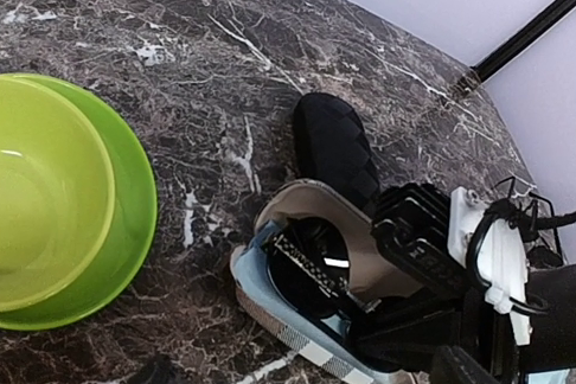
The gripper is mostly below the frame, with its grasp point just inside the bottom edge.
<question>Which gripper-frame move puts the fingers right at the green bowl at (23, 177) (centimeters)?</question>
<answer>I'd say 14.8 centimetres left, 0.5 centimetres up and 9.7 centimetres forward.</answer>
